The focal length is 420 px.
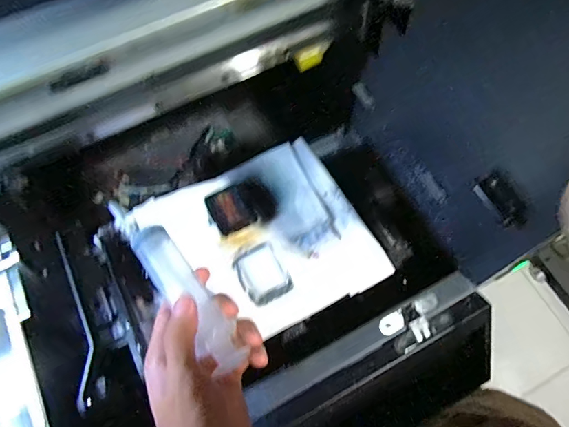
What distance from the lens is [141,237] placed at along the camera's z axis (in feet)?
1.143

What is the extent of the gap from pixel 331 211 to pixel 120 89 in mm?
219

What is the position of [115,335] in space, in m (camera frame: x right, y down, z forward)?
(-0.176, 0.128, 0.449)

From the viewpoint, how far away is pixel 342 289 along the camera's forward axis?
39.2 cm

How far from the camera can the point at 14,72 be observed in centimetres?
29.9

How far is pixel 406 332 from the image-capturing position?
0.415m

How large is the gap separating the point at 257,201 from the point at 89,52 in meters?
0.192

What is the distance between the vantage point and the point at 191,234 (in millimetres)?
409

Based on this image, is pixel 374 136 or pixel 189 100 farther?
pixel 374 136

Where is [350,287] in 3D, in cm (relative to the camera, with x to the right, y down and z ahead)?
(6.3, 7.0, 39.2)

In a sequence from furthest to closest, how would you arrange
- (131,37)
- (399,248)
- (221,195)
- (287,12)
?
(399,248)
(221,195)
(287,12)
(131,37)

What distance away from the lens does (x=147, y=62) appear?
0.331 meters

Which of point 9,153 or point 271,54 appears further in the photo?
point 271,54

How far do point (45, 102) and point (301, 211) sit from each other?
23.4 centimetres

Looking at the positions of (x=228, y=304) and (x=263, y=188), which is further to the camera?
(x=263, y=188)

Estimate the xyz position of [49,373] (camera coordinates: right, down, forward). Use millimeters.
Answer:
(-196, 134, 361)

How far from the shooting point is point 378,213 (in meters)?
0.496

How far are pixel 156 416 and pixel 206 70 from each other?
0.266m

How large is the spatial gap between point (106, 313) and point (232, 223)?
0.552ft

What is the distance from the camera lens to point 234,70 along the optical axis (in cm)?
36.2

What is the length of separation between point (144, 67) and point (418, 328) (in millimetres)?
343

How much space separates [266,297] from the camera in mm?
375

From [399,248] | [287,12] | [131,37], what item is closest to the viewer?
[131,37]
